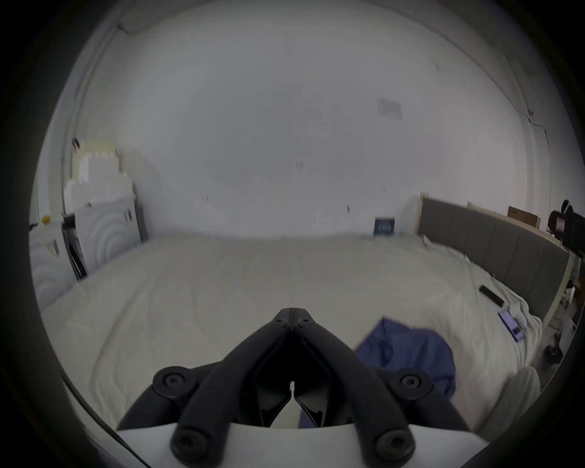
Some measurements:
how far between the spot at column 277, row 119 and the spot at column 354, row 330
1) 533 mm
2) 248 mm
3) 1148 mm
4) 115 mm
3) 1148 mm
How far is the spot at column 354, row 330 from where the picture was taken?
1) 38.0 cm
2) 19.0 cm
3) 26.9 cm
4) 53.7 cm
1) 38.0 cm
